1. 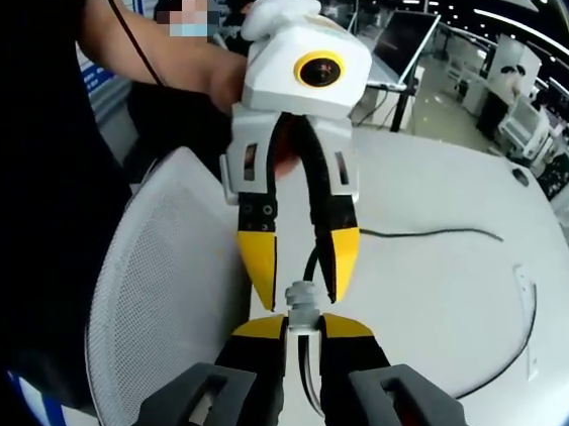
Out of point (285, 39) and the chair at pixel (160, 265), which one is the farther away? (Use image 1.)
The chair at pixel (160, 265).
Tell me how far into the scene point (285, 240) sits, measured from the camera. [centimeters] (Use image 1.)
~35.0cm.
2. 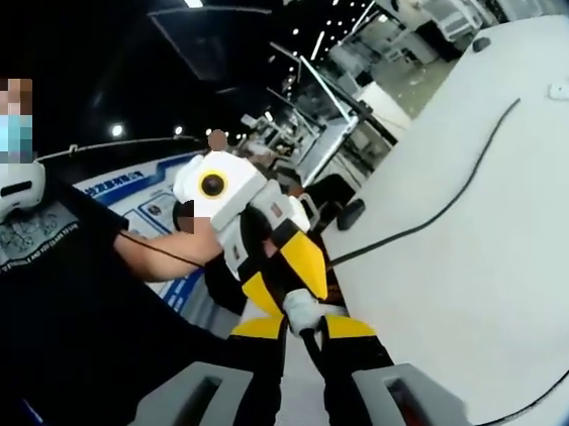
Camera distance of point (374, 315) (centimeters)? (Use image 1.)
~26.8cm.
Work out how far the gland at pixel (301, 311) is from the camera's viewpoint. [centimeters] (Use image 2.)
~11.0cm.
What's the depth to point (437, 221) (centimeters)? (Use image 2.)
~29.1cm.
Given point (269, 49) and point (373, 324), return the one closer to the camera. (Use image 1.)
Point (269, 49).
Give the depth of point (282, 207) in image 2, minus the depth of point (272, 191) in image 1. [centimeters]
6.9cm.
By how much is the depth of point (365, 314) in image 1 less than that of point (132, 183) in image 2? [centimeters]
162.4cm.
